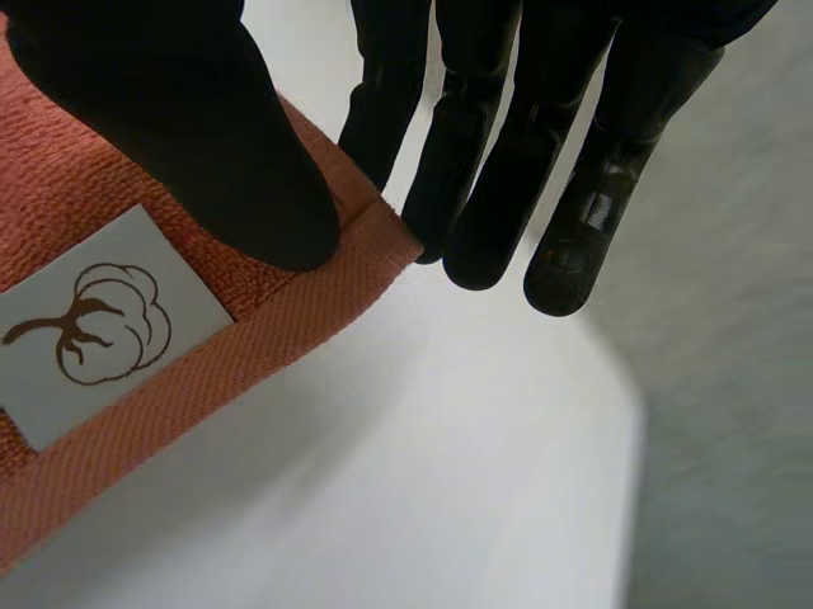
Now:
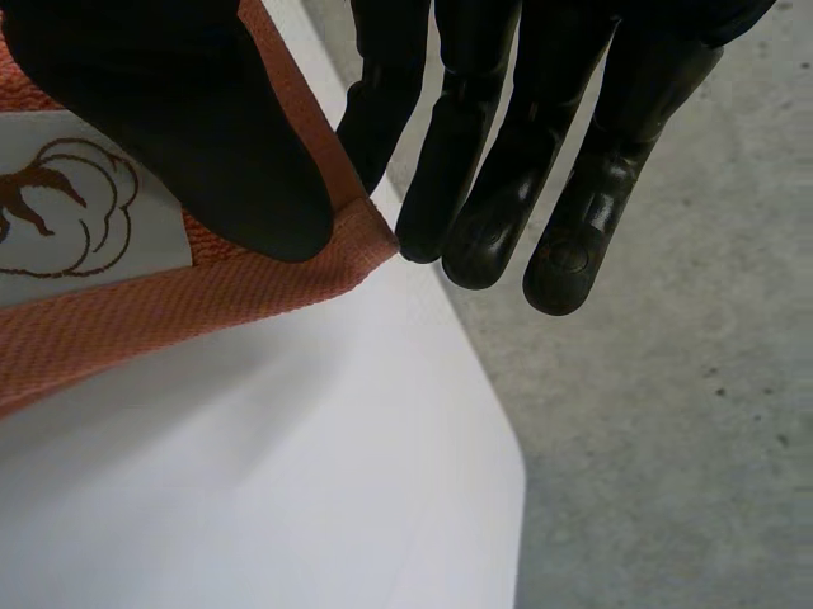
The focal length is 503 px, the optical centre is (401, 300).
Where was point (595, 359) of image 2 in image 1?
[693, 304]
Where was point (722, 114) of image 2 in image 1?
[784, 65]
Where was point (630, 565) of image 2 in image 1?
[760, 486]
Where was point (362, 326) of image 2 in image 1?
[480, 306]
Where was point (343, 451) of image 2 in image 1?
[477, 394]
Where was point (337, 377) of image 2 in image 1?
[466, 345]
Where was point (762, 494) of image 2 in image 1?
out of view
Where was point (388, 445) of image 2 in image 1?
[510, 390]
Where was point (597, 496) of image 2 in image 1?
[716, 426]
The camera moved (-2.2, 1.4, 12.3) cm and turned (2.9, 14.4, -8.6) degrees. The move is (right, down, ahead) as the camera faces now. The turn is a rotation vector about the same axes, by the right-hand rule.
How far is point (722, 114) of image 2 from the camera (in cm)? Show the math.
Match in image 1: (784, 65)
Lens distortion: small
With the camera's turn undone = (784, 65) rotated by (-2.9, -14.4, 8.6) degrees = (632, 167)
Disparity in x = 632 − 722 = -90 px
Pixels from centre = 632 − 401 = 231 px
Depth = (focal length × move right − pixels from centre × move ahead) ÷ disparity = (503 × (-2.2) − 231 × 12.3) ÷ (-90) = (-1106.6 − 2841.3) ÷ (-90) = -3947.9 ÷ (-90) = 43.9 cm
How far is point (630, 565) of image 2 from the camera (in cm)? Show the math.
Match in image 1: (760, 486)
Lens distortion: small
With the camera's turn undone = (760, 486) rotated by (-2.9, -14.4, 8.6) degrees = (572, 528)
Disparity in x = 572 − 630 = -58 px
Pixels from centre = 572 − 401 = 171 px
Depth = (focal length × move right − pixels from centre × move ahead) ÷ disparity = (503 × (-2.2) − 171 × 12.3) ÷ (-58) = (-1106.6 − 2103.3) ÷ (-58) = -3209.9 ÷ (-58) = 55.3 cm
